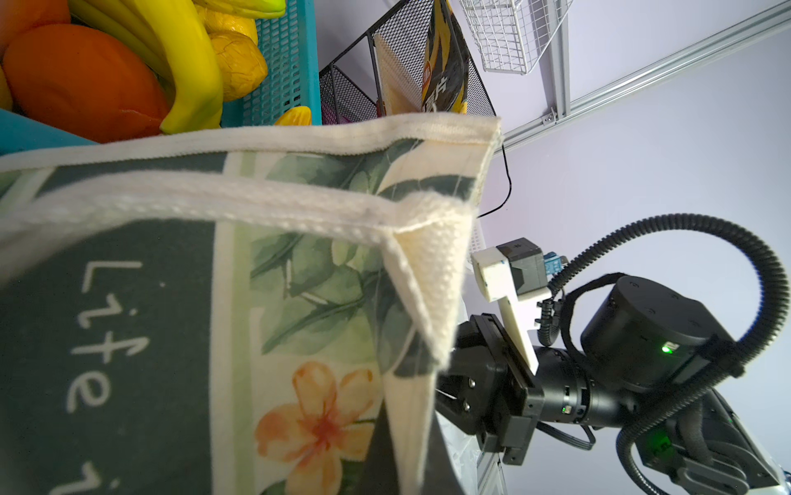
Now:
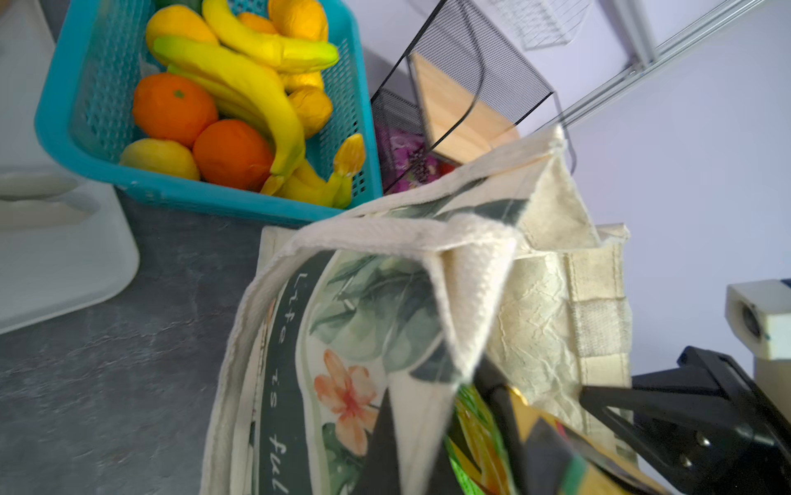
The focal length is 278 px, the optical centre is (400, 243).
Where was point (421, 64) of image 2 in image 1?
[384, 50]
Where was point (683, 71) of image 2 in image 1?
[585, 129]
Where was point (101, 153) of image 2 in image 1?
out of view
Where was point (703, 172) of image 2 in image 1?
[593, 215]
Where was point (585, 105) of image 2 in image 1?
[511, 140]
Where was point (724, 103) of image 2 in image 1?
[610, 162]
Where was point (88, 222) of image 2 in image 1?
out of view
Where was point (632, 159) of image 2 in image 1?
[543, 195]
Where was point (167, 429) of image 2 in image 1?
out of view
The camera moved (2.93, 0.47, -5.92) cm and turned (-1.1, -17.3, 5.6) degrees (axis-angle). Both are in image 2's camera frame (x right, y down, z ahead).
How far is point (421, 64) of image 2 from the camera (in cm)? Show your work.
Match in image 1: (384, 50)
Lens distortion: small, but non-square pixels can throw off triangulation
Estimated depth ≈ 38.5 cm
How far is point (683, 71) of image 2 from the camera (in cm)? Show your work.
Match in image 1: (585, 129)
Lens distortion: small, but non-square pixels can throw off triangulation
Estimated depth ≈ 62.8 cm
